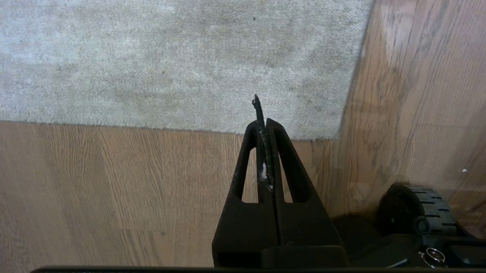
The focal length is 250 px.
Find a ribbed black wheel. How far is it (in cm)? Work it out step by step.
Location: (409, 202)
Opposite edges: (378, 208), (450, 210)
Size in the image = √((450 − 378)² + (210 − 208)²) = 72 px
Actual size ≈ 13.6 cm
Depth = focal length × actual size / size in the image = 250 × 13.6 / 72 = 47.2 cm
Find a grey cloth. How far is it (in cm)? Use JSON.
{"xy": [141, 63], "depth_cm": 42.9}
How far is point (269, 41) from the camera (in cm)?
40.7
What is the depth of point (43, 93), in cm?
46.6
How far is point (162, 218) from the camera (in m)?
0.595
